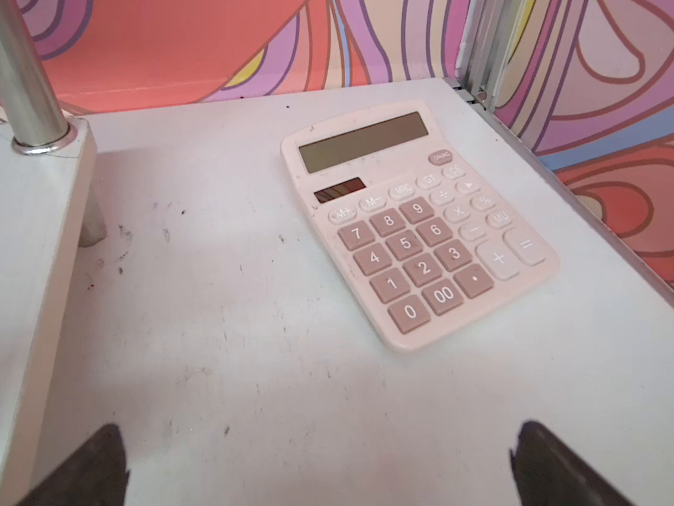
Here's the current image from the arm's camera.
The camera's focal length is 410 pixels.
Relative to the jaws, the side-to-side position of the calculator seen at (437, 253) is 6.8 centimeters right.
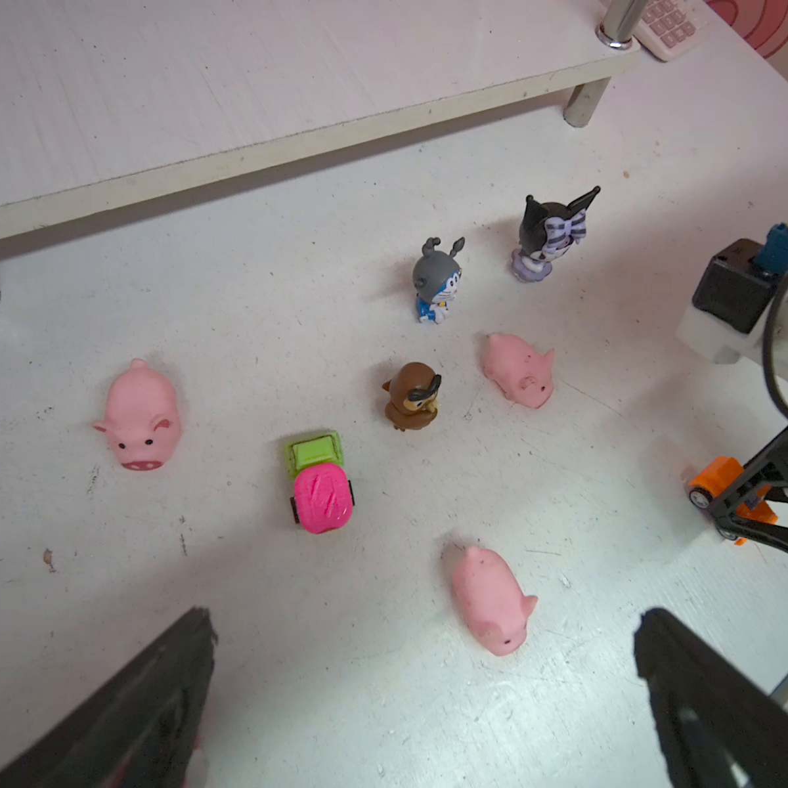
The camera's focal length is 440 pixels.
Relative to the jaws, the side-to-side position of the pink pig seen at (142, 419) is 13.3 centimeters left.
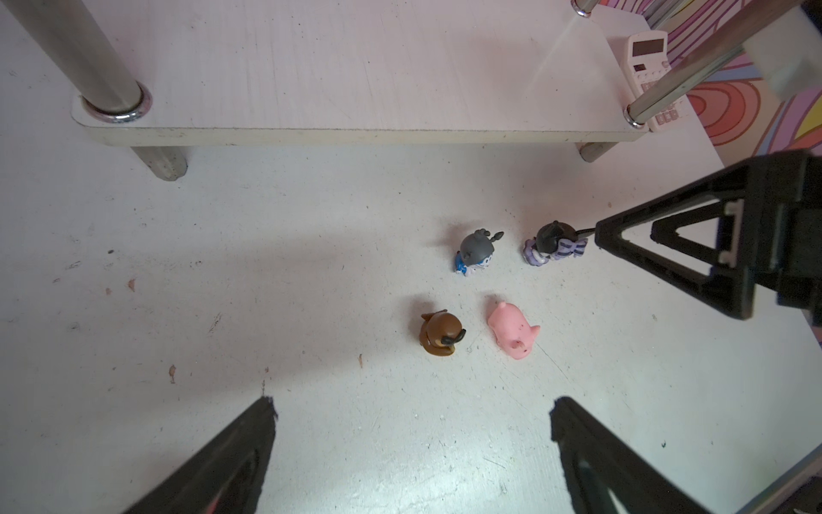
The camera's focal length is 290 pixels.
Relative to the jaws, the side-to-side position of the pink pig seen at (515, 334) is 8.7 centimeters right.
